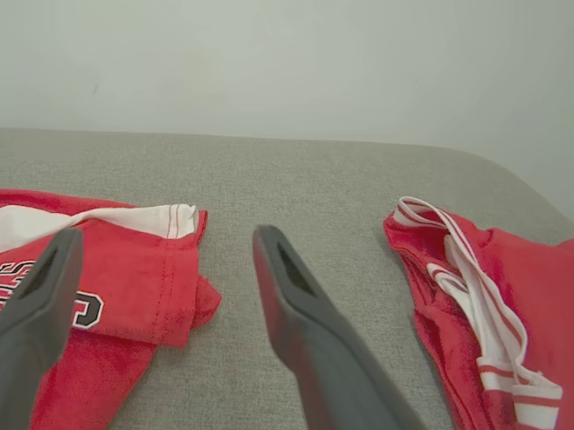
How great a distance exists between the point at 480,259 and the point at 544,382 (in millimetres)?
91

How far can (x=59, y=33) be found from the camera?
532 mm

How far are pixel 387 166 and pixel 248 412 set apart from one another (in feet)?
1.05

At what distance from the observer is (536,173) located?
758mm

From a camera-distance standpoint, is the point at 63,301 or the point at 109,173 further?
the point at 109,173

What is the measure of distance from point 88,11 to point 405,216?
1.562 feet

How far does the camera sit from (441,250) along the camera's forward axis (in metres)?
0.32

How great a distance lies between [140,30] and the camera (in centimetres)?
55.0

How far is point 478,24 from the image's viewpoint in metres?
0.62

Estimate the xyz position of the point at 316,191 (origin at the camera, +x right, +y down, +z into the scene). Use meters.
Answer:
(0.024, -0.021, 0.392)

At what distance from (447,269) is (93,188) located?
264 millimetres

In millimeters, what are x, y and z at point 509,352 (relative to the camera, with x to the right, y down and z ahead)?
(112, 71, 247)

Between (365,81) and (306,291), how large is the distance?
590 millimetres

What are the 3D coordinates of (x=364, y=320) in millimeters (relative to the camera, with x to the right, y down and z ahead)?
(45, 63, 273)

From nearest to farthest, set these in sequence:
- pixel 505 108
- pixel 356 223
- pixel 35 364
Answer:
1. pixel 35 364
2. pixel 356 223
3. pixel 505 108

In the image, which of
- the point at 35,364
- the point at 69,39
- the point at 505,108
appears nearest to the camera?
the point at 35,364

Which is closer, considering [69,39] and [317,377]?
[317,377]

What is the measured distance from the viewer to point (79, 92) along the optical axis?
1.895ft

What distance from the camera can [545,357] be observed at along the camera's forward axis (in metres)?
0.24

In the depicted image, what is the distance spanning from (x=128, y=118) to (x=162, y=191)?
12.54 inches

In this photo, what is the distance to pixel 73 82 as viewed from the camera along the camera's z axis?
0.57m

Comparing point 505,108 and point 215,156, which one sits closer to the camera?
point 215,156

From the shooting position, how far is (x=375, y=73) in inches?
25.04
